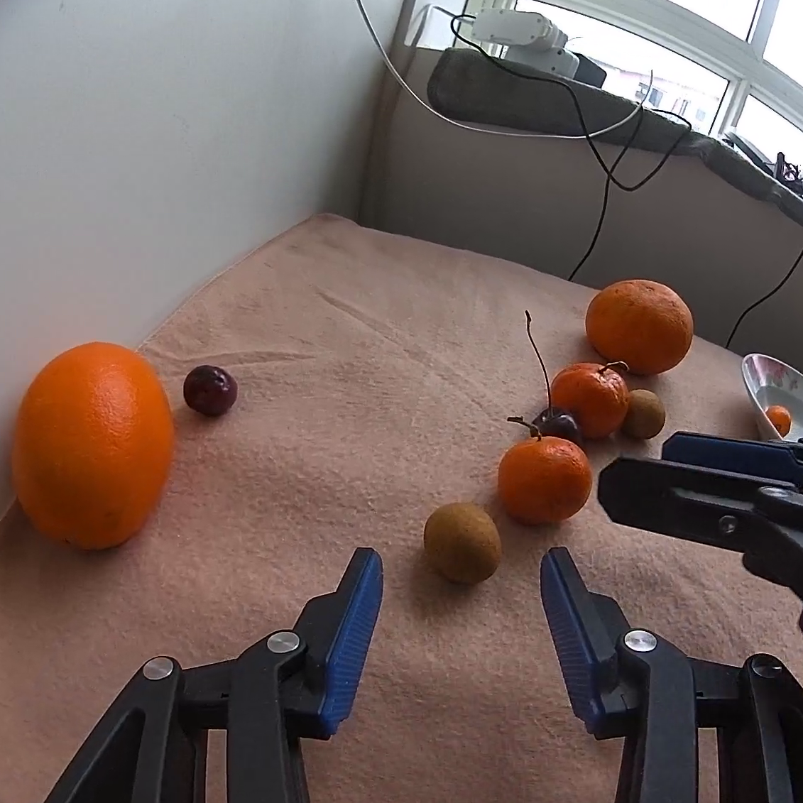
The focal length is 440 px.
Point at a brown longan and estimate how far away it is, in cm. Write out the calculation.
Position in the image: (462, 543)
Edge pixels: (462, 503), (462, 583)
Span in the image = 583 - 503 = 80 px
Actual span ≈ 2.6 cm
Depth = focal length * actual span / span in the image = 440 * 2.6 / 80 = 14.3 cm
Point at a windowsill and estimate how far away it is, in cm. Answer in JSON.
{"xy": [613, 110], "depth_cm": 34.1}
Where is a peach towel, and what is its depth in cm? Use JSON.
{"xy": [301, 429], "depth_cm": 17.4}
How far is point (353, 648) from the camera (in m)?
0.084
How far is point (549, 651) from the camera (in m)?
0.131
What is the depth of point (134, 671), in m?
0.089
